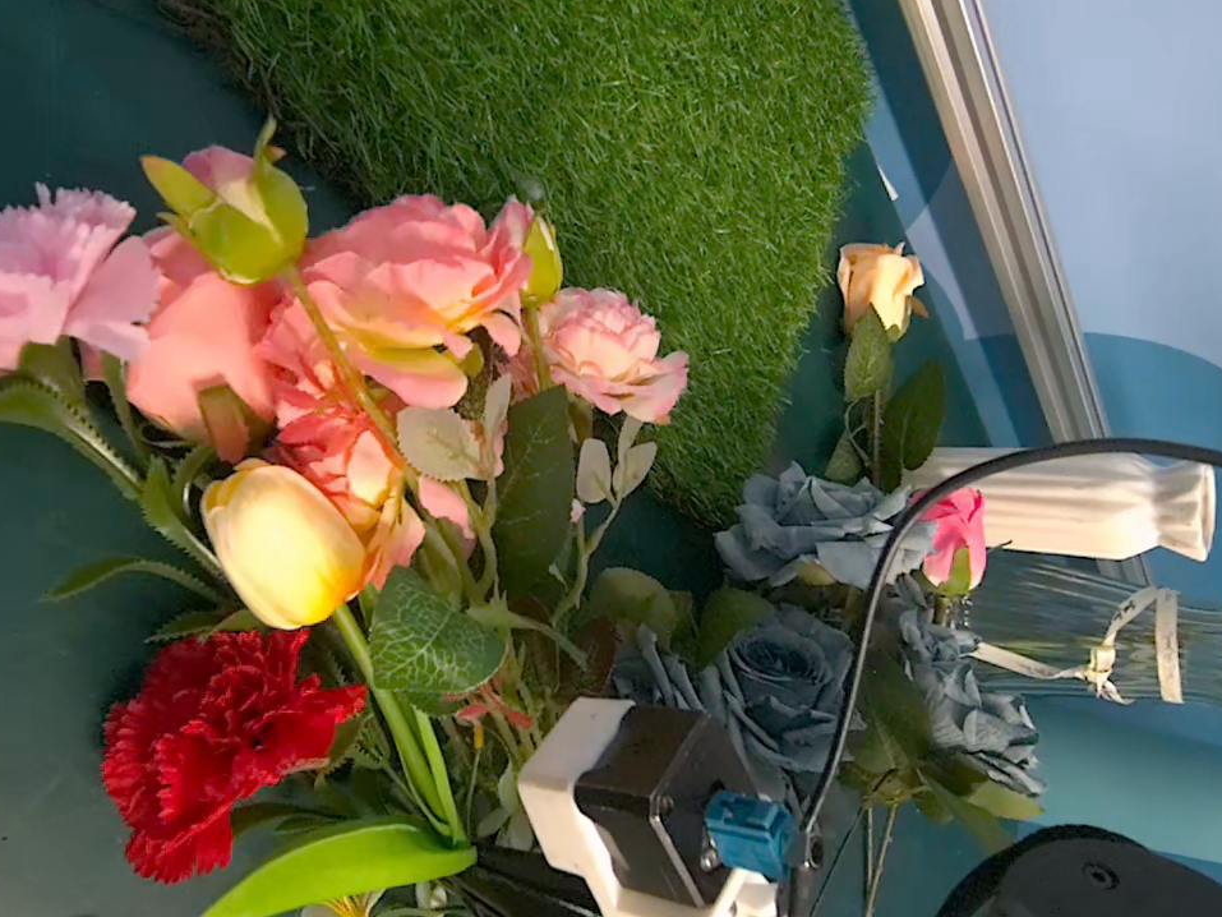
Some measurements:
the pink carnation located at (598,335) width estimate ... 3 cm
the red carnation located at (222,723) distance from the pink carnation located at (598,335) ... 15 cm
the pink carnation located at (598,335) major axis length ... 5 cm
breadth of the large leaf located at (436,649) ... 3 cm
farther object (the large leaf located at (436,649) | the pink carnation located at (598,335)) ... the pink carnation
